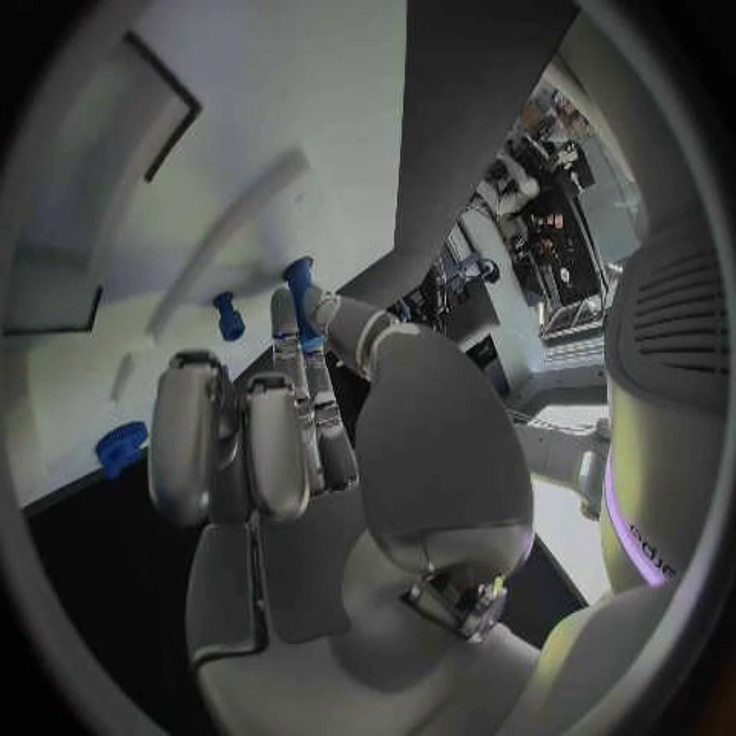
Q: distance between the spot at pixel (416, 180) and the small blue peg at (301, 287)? 10.7 centimetres
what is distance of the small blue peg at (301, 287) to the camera 11.9 centimetres
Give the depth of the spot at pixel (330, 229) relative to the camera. 12.0 centimetres
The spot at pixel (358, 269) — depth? 21.0 centimetres
